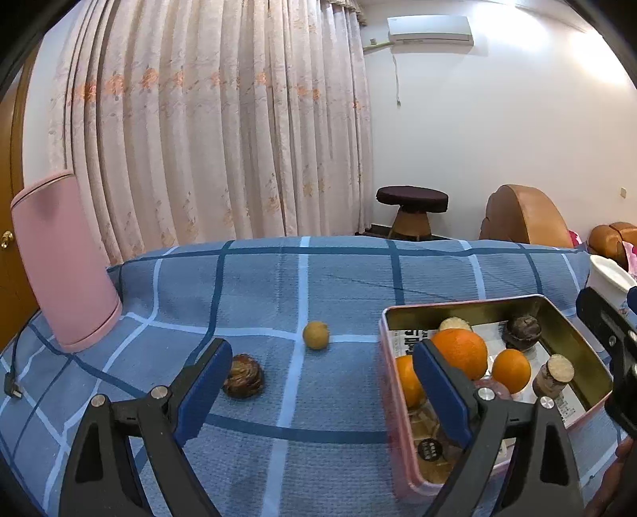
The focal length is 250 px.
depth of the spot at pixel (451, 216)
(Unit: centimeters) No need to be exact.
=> It's roughly 217 centimeters from the lens.
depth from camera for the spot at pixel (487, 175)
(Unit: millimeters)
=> 1781 millimeters, roughly.
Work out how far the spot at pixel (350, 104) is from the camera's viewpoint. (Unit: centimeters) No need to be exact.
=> It's about 174 centimeters away.
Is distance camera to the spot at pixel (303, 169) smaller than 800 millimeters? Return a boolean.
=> false
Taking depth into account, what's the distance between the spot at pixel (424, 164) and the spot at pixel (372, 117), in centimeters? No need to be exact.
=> Roughly 72 centimeters.
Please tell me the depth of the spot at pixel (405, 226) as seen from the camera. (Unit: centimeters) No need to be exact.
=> 193 centimeters, roughly.
